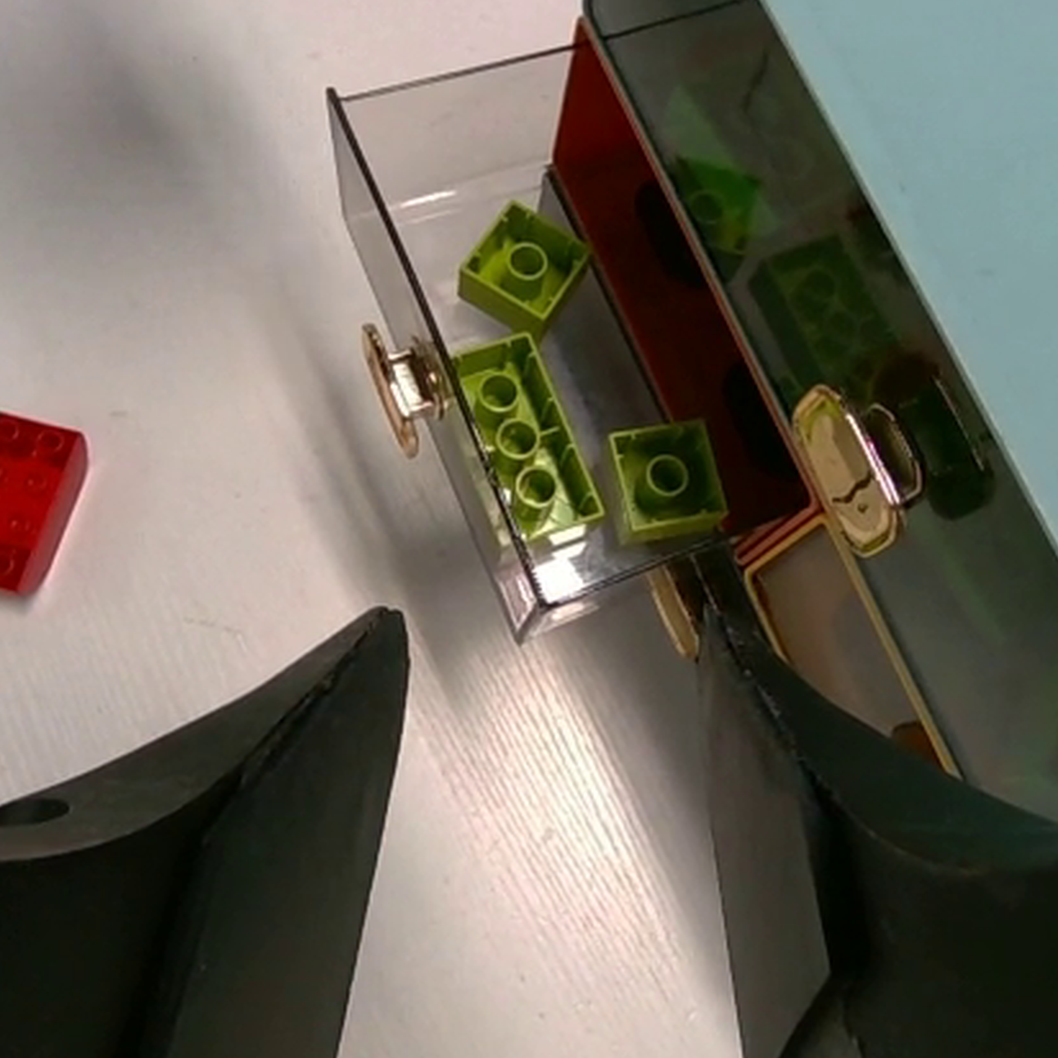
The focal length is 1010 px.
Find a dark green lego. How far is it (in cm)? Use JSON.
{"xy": [663, 468], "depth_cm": 31.1}
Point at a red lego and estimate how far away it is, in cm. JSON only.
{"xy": [14, 509], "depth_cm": 36.0}
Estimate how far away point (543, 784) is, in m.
0.383
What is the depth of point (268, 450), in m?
0.402
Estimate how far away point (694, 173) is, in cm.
26.9
